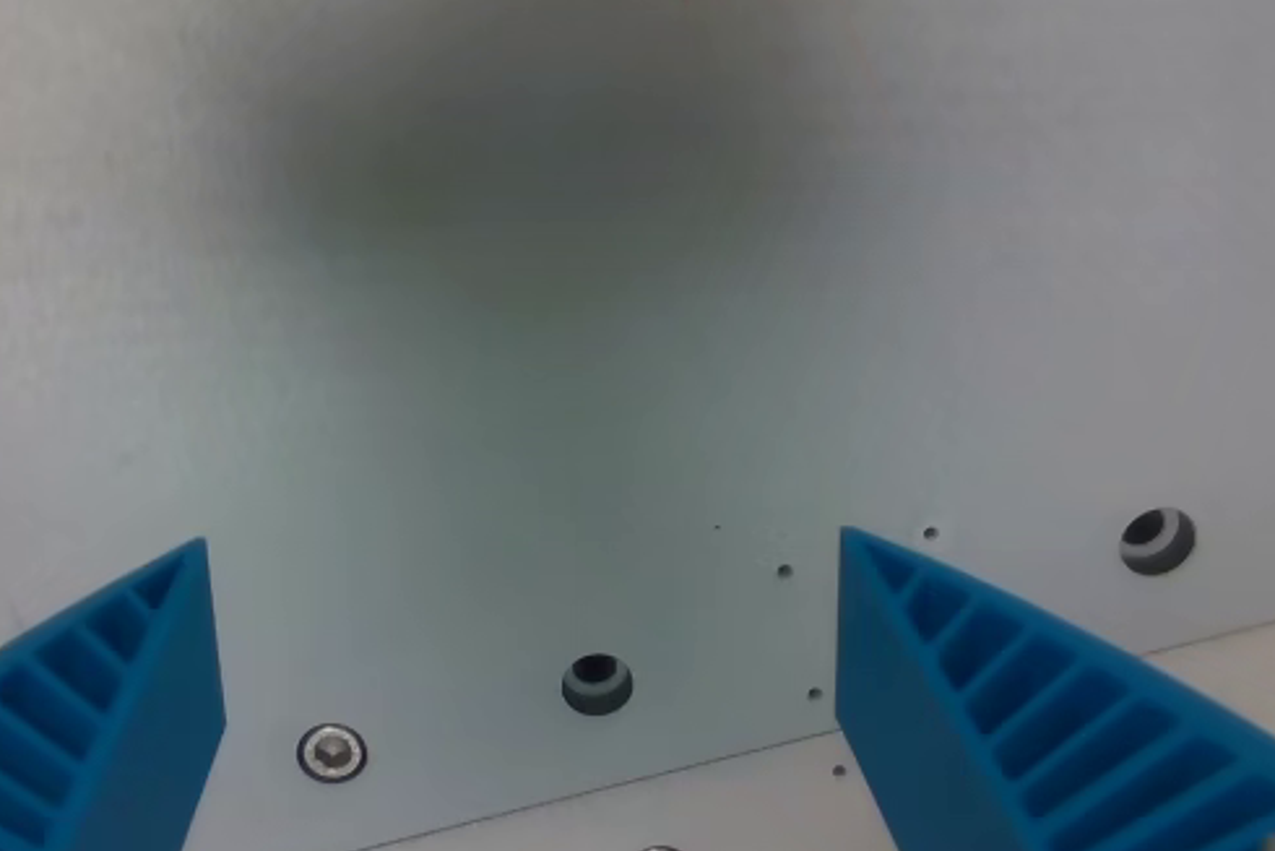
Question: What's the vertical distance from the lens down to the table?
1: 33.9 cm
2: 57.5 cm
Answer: 1

